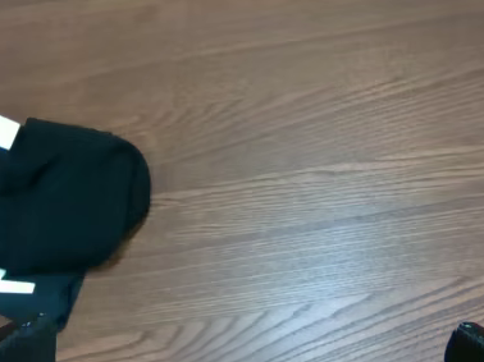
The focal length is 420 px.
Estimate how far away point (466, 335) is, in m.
0.09
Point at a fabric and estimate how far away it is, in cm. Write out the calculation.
Pixel: (26, 210)
Edge pixels: (2, 269), (39, 120)
Size in the image = sqrt((39 - 2)^2 + (269 - 120)^2) = 154 px
Real size ≈ 16.8 cm
Depth = focal length * real size / size in the image = 420 * 16.8 / 154 = 45.8 cm
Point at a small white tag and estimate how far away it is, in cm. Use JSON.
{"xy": [3, 127], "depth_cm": 43.8}
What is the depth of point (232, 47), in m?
0.61
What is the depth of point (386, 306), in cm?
45.4
